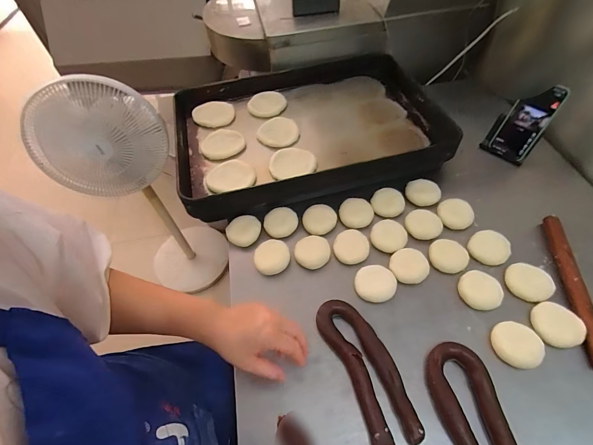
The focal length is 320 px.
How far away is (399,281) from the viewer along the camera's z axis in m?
0.56

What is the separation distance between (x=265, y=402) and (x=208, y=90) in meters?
0.75

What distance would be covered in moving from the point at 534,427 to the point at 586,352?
14.8 cm

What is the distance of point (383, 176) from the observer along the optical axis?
684mm

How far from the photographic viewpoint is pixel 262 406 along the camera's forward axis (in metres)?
0.48

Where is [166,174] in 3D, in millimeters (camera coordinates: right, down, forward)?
(-483, -178, 1173)

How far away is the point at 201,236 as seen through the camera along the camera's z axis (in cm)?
162.2

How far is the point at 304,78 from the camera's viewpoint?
88.4 cm

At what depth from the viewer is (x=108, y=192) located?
963 millimetres

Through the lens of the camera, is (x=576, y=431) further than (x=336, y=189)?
No

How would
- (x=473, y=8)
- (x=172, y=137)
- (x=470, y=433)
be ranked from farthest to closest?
(x=172, y=137) > (x=473, y=8) > (x=470, y=433)

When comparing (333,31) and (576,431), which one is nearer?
(576,431)

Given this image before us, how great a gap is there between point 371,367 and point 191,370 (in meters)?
0.28

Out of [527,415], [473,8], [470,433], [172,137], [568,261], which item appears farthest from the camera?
[172,137]

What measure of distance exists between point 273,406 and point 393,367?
19.1 cm

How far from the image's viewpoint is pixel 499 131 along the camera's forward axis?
0.73 metres

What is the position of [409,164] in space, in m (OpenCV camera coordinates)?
(0.239, -0.122, 0.667)

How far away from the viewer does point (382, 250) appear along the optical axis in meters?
0.60

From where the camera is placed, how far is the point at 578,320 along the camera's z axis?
0.48 metres

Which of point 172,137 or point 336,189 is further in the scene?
point 172,137

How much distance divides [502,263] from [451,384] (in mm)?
248

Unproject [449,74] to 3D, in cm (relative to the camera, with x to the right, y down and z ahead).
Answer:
(46.4, -44.9, 96.0)

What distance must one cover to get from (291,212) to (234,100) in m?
0.43
